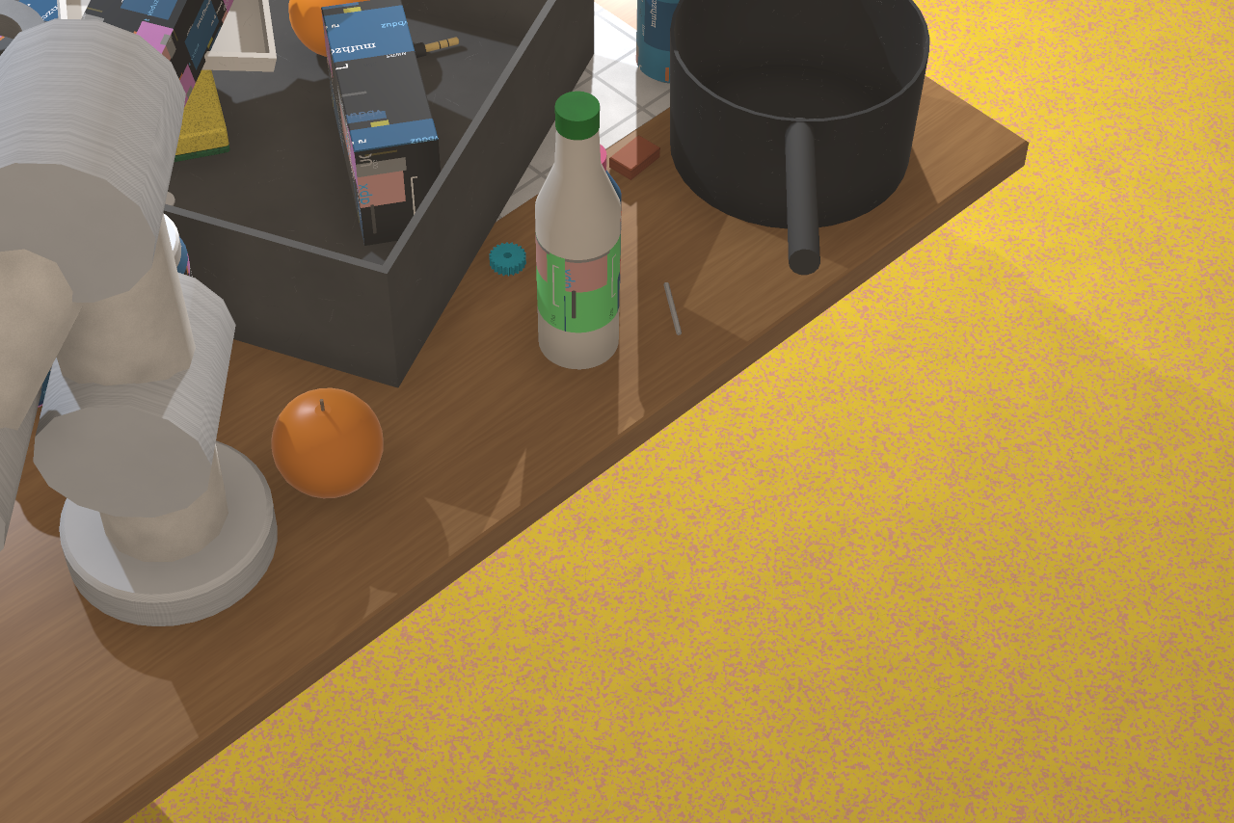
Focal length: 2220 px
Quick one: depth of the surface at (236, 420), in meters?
Looks like 1.6 m.

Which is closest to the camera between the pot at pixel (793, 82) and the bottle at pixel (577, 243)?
The bottle sits closer.

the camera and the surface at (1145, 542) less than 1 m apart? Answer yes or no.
No.

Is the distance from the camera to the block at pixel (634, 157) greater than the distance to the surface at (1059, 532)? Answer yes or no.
No.

